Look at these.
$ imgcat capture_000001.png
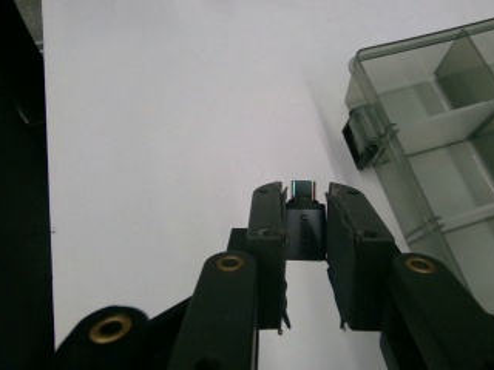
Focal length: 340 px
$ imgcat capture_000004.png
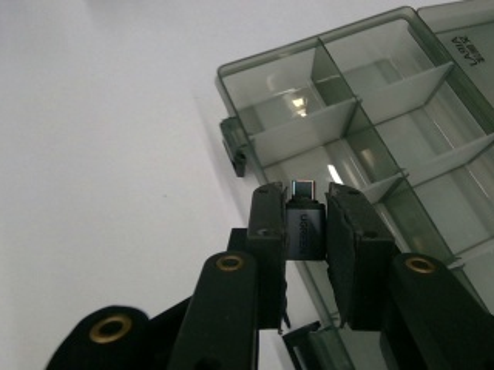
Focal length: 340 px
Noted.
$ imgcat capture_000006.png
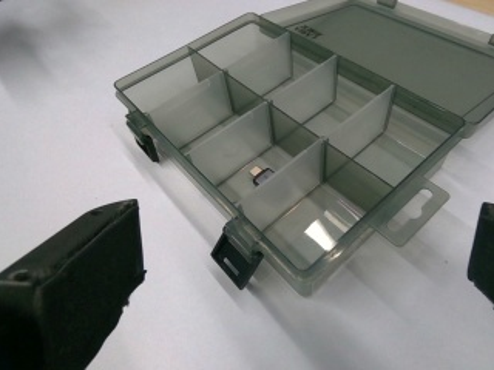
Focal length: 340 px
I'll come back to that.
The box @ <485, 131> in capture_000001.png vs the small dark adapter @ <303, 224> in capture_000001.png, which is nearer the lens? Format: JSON {"answer": "small dark adapter"}
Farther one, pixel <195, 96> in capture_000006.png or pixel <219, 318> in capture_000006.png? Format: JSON {"answer": "pixel <195, 96> in capture_000006.png"}
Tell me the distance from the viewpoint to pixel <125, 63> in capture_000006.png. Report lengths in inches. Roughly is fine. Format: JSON {"answer_in": 14}
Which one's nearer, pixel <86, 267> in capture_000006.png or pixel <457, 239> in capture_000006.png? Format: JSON {"answer": "pixel <86, 267> in capture_000006.png"}
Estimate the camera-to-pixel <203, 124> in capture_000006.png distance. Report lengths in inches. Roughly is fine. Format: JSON {"answer_in": 10}
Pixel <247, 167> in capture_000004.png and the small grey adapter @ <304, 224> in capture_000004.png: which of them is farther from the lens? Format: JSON {"answer": "pixel <247, 167> in capture_000004.png"}
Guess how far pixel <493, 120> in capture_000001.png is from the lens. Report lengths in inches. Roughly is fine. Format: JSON {"answer_in": 7}
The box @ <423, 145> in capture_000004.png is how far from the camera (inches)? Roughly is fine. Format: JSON {"answer_in": 8}
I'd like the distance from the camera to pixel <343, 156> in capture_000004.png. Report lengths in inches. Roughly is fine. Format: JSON {"answer_in": 8}
